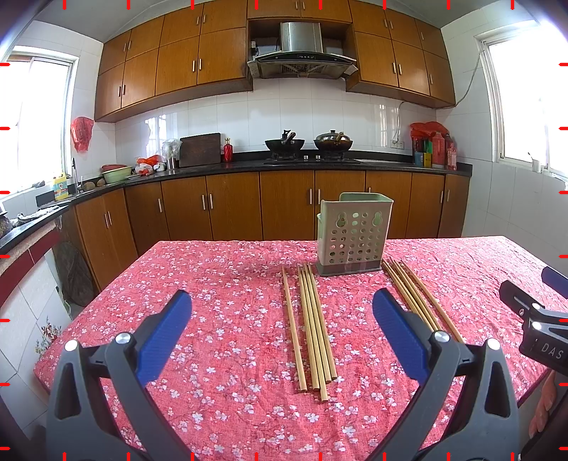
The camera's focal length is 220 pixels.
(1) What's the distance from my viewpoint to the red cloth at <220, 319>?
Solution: 0.29 m
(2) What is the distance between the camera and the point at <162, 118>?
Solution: 1.78 m
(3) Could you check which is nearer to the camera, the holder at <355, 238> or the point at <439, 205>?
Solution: The holder at <355, 238>
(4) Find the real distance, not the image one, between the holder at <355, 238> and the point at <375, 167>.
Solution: 1.30 m
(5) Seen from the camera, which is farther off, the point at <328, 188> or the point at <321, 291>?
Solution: The point at <328, 188>
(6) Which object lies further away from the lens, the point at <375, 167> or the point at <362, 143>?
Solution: The point at <362, 143>
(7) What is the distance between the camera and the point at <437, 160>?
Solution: 1.62 m
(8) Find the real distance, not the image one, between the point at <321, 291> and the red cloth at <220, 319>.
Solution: 0.17 m
